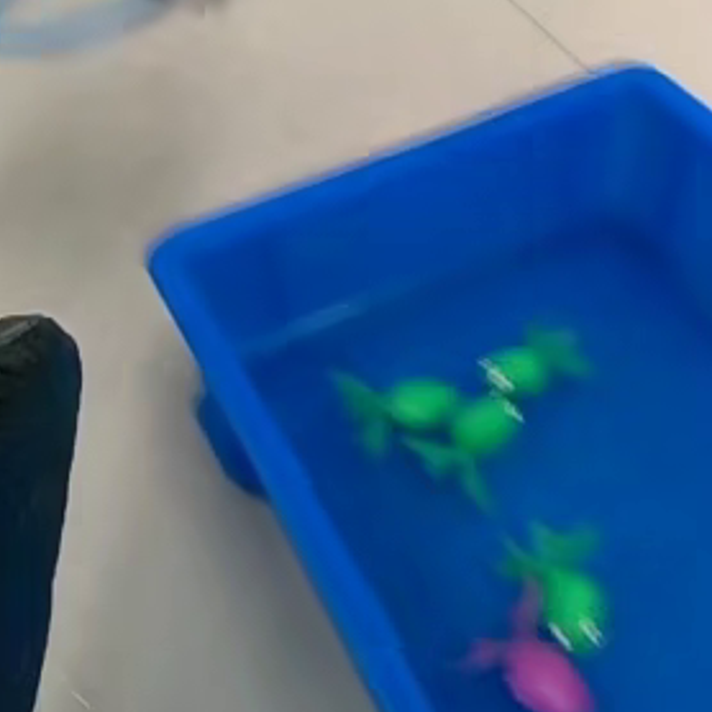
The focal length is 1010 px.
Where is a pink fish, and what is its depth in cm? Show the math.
Position in the image: (549, 687)
Edge pixels: (512, 635), (593, 710)
Span in the image = √((593 - 512)² + (710 - 635)²) = 110 px
Actual span ≈ 2.6 cm
Depth = focal length · actual span / span in the image = 1010 · 2.6 / 110 = 23.9 cm
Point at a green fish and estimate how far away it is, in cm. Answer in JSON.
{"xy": [569, 598], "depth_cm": 26.4}
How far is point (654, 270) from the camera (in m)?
0.360
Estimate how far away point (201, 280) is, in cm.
30.7
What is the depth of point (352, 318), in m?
0.348
